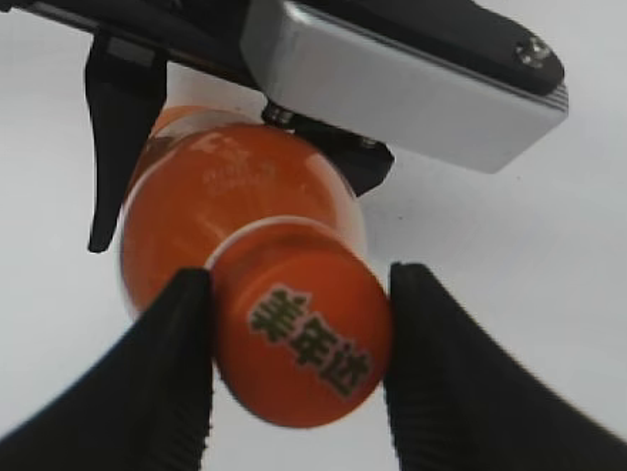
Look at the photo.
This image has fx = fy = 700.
Which one's further back, the orange cap @ (x=301, y=307) or the bottle? -> the bottle
Not the length, the width: how wide is the orange cap @ (x=301, y=307)? Answer in millimeters. -> 28 mm
